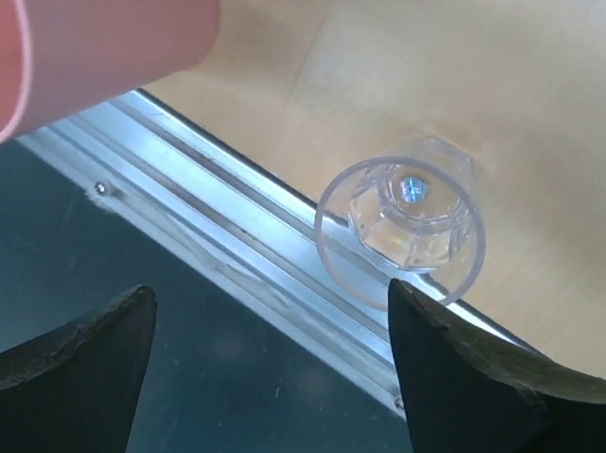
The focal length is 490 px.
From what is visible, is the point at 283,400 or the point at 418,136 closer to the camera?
the point at 418,136

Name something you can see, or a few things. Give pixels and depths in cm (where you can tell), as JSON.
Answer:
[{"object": "aluminium rail", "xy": [211, 217], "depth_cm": 29.8}, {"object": "small clear cup", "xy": [400, 228]}, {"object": "salmon-pink cup", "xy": [48, 29], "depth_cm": 14.2}]

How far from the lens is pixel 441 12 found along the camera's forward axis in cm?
20.6

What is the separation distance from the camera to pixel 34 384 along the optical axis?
0.255ft

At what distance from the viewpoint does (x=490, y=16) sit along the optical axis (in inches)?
7.86

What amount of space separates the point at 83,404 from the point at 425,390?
7.3 centimetres

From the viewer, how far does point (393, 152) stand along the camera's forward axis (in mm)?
238

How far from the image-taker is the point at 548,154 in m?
0.212

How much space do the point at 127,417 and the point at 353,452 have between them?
0.823ft

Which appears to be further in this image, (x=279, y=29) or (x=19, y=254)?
(x=19, y=254)

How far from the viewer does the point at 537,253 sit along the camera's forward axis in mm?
232

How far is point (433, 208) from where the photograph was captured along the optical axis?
9.54 inches

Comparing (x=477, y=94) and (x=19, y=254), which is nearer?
(x=477, y=94)

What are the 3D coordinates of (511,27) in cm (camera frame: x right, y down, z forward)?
(8.4, -8.0, 19.8)

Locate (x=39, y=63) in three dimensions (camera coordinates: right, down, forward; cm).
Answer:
(-7.8, -4.8, 14.2)

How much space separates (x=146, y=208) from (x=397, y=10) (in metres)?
0.193

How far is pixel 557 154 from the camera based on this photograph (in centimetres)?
21.1
